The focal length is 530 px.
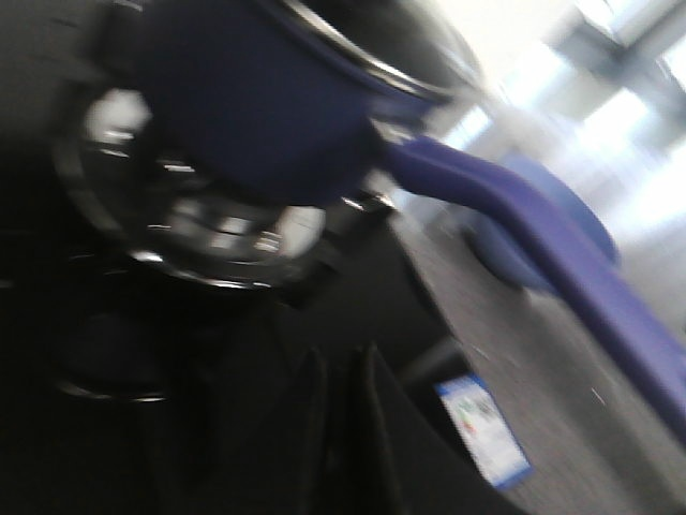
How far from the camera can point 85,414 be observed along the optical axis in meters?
0.21

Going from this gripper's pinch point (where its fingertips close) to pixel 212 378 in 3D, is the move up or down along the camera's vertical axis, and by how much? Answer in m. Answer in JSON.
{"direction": "down", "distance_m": 0.036}

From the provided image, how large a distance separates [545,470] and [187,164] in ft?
0.98

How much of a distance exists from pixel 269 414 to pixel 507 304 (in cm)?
41.5

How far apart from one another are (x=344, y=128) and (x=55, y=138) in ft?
0.57

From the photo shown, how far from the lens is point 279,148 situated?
0.766 feet

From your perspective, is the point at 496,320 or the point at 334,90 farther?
the point at 496,320

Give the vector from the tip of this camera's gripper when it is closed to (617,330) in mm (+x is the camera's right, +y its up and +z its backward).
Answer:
(93, 1, -63)

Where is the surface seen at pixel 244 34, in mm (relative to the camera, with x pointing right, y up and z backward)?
(-38, 78, -207)

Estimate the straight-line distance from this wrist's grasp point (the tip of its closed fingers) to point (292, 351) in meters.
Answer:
0.18

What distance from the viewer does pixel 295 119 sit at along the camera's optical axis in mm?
224

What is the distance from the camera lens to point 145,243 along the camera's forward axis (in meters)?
0.28

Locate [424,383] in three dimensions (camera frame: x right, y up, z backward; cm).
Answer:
(5.2, -9.3, -33.6)

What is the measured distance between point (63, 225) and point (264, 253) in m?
0.10

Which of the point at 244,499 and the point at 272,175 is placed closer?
the point at 244,499

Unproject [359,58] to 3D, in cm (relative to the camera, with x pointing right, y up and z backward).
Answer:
(0.6, 6.9, -20.7)

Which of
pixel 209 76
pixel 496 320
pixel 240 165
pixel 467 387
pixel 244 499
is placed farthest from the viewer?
pixel 496 320

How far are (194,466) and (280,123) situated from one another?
150 millimetres

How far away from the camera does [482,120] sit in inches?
29.43

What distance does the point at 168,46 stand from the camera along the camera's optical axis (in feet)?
0.74

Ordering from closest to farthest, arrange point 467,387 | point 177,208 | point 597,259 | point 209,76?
point 597,259, point 209,76, point 177,208, point 467,387

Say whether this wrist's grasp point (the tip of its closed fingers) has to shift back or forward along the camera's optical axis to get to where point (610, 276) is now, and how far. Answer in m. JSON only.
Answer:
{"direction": "forward", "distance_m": 0.076}

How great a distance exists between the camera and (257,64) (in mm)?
212

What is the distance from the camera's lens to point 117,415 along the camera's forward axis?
0.729 feet

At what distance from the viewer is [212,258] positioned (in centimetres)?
28.8

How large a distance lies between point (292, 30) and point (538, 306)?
38.6cm
